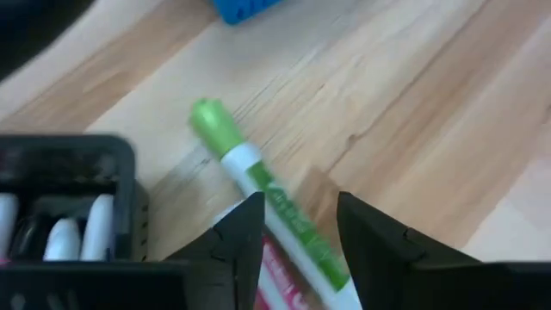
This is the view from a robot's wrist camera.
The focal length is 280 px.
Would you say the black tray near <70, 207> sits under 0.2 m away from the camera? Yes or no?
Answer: Yes.
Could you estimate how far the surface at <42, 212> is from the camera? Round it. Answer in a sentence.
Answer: The depth is 0.12 m.
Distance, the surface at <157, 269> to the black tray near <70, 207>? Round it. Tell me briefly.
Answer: Approximately 0.12 m.
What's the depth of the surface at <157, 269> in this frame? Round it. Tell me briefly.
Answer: About 0.03 m.
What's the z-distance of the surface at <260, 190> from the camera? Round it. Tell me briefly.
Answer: About 0.12 m from the camera.
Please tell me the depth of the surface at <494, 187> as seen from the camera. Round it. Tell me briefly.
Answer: Around 0.15 m.
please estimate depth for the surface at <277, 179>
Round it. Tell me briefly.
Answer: 0.14 m from the camera.
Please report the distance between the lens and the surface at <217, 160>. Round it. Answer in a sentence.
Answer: I'd say 0.14 m.
